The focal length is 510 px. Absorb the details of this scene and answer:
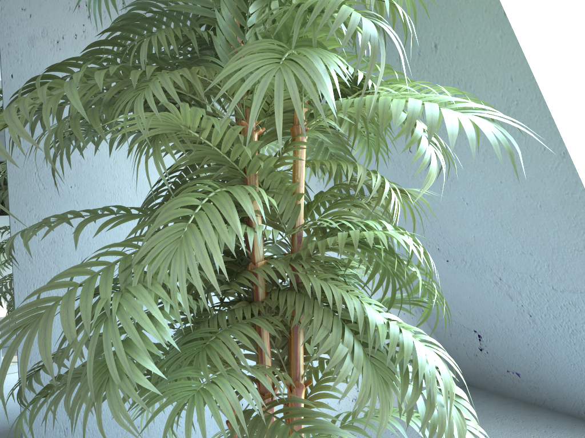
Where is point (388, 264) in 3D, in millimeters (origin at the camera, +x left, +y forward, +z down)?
(-180, 952, 85)

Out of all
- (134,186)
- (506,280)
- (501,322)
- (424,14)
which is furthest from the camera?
(501,322)

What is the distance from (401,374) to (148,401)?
443 mm

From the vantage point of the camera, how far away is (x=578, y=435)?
2194 millimetres

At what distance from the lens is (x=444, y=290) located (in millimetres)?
2411

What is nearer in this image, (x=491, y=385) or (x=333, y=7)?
(x=333, y=7)

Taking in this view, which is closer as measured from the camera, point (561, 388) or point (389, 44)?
point (389, 44)

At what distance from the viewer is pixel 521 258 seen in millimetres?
1913

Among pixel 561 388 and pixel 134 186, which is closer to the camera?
pixel 134 186

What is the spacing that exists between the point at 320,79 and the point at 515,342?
211 centimetres

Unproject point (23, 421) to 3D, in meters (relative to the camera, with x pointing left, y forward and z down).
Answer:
(0.90, 1.69, 0.68)

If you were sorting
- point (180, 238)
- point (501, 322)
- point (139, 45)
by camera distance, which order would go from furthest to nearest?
1. point (501, 322)
2. point (139, 45)
3. point (180, 238)

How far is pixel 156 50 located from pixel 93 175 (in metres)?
1.13

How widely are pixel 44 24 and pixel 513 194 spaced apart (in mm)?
1722

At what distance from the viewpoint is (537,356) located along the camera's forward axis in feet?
7.44

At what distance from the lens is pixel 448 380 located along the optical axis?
28.9 inches

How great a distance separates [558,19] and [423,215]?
0.90 metres

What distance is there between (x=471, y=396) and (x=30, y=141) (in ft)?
8.77

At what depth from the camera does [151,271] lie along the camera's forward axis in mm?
696

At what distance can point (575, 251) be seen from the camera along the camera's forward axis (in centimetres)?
172

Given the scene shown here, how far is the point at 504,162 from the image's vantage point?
1.67m

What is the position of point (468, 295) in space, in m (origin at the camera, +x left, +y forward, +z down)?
(-0.80, 2.30, 0.35)

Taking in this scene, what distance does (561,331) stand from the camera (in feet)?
6.70
